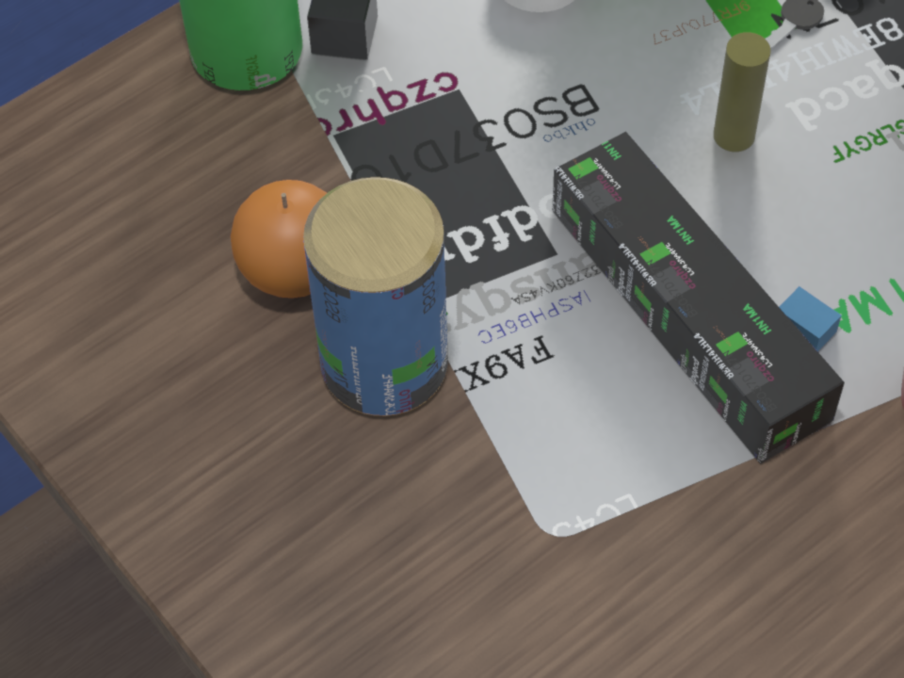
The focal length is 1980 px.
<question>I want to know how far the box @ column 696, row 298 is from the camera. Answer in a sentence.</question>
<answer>The depth is 100.3 centimeters.</answer>
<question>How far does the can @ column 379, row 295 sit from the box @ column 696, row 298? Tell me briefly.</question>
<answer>Around 18.0 centimeters.</answer>
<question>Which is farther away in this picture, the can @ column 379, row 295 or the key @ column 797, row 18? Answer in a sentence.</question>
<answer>It would be the key.</answer>
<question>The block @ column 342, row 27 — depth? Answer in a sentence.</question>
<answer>It's roughly 112.1 centimeters from the lens.</answer>
